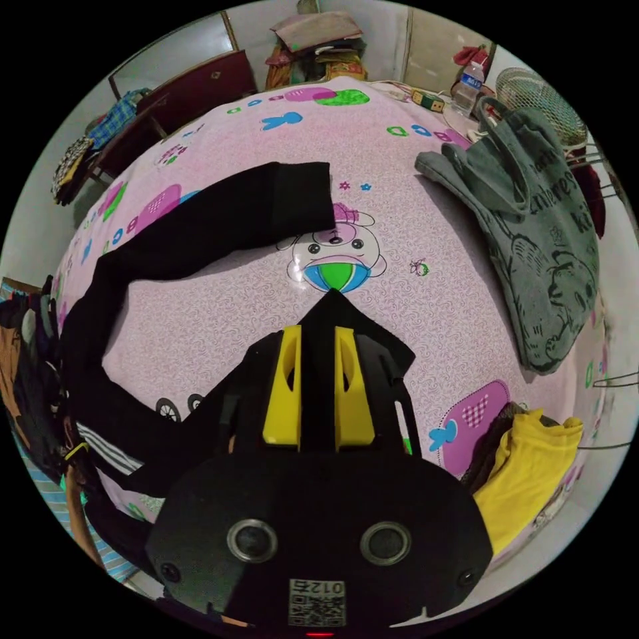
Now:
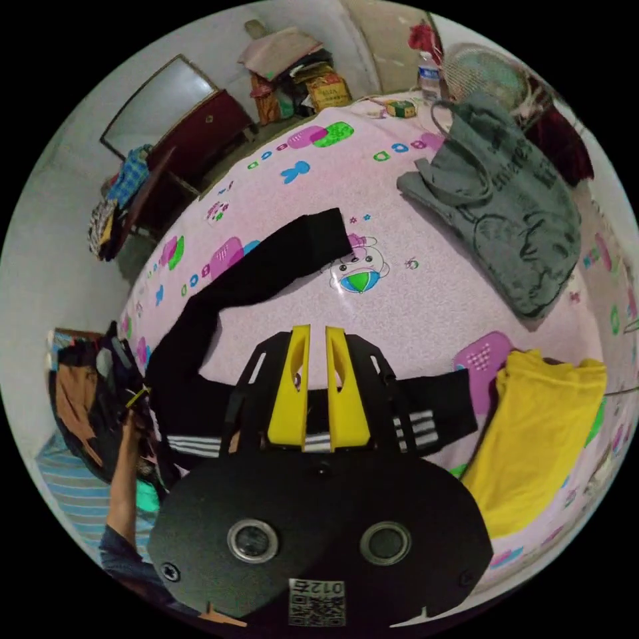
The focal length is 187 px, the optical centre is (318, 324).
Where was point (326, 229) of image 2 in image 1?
[301, 188]
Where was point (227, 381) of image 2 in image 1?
[129, 386]
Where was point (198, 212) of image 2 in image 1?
[153, 155]
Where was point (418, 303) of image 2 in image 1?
[418, 329]
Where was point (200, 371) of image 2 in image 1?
[102, 362]
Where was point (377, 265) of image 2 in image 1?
[369, 257]
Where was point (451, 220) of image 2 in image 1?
[488, 225]
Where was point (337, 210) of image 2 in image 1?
[325, 165]
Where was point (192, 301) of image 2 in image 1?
[100, 263]
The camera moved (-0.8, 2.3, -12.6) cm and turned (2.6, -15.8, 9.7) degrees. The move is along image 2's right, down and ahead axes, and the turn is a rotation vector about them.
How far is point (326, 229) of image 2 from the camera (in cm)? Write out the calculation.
Same point in image 1: (301, 188)
Lens distortion: too large to triangulate
Depth ~ 31.0 cm
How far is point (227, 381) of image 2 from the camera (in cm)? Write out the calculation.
Same point in image 1: (129, 386)
Lens distortion: too large to triangulate
Depth ~ 38.5 cm
